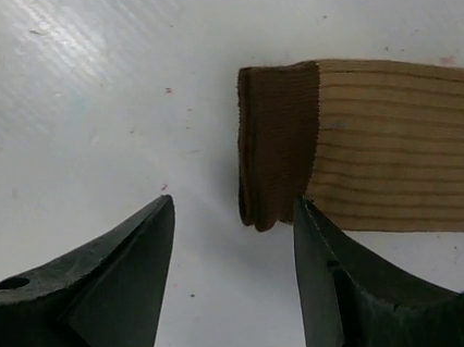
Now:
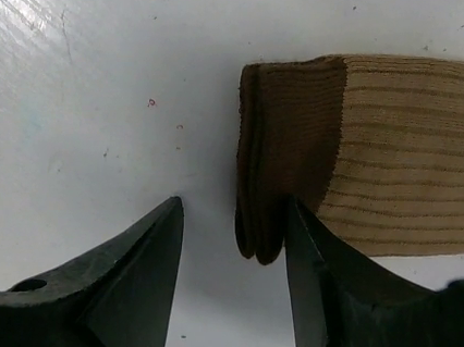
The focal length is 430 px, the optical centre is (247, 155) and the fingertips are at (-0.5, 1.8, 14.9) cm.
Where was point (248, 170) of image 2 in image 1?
[247, 153]
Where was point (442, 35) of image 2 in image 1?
[400, 38]
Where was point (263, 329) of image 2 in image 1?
[269, 288]
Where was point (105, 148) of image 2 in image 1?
[131, 126]
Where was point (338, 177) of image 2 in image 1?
[319, 158]
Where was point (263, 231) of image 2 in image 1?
[260, 204]
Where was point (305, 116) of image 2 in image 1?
[288, 107]
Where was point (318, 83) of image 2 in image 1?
[296, 81]
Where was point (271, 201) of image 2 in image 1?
[266, 180]
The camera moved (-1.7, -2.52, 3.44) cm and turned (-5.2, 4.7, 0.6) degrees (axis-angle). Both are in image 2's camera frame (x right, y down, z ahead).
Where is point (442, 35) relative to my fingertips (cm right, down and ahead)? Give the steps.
In image 1: (400, 38)
Lens distortion: small
Without the rotation = (400, 38) rotated by (5.2, -4.7, -0.6) degrees = (364, -3)
Disparity in x = 364 - 442 = -78 px
Pixels from centre = 364 - 247 = 117 px
Depth = (focal length * move right - pixels from centre * move ahead) / disparity = (430 * (-1.7) - 117 * 3.44) / (-78) = (-731 - 402.48) / (-78) = -1133.48 / (-78) = 14.5 cm
Right of the camera = (x - centre x) * depth / focal length = (442 - 247) * 14.5 / 430 = 6.6 cm
Down from the camera = (y - centre y) * depth / focal length = (35 - 155) * 14.5 / 430 = -4.0 cm
From the fingertips = (right, down, depth) - fingertips = (6.6, -4.0, 14.5) - (-0.5, 1.8, 14.9) = (7.1, -5.8, -0.4) cm
Is that point where the fingertips would close? no
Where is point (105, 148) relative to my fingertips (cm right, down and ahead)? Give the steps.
In image 1: (131, 126)
Lens distortion: small
Without the rotation = (131, 126) rotated by (5.2, -4.7, -0.6) degrees = (90, 87)
Disparity in y = 87 - 148 = -61 px
Pixels from centre = 87 - 155 = -68 px
Depth = (focal length * move down - pixels from centre * move ahead) / disparity = (430 * (-2.52) - (-68) * 3.44) / (-61) = (-1083.6 - (-233.92)) / (-61) = -849.68 / (-61) = 13.9 cm
Right of the camera = (x - centre x) * depth / focal length = (105 - 247) * 13.9 / 430 = -4.6 cm
Down from the camera = (y - centre y) * depth / focal length = (148 - 155) * 13.9 / 430 = -0.2 cm
From the fingertips = (right, down, depth) - fingertips = (-4.6, -0.2, 13.9) - (-0.5, 1.8, 14.9) = (-4.1, -2.0, -1.0) cm
Is that point where the fingertips would close? no
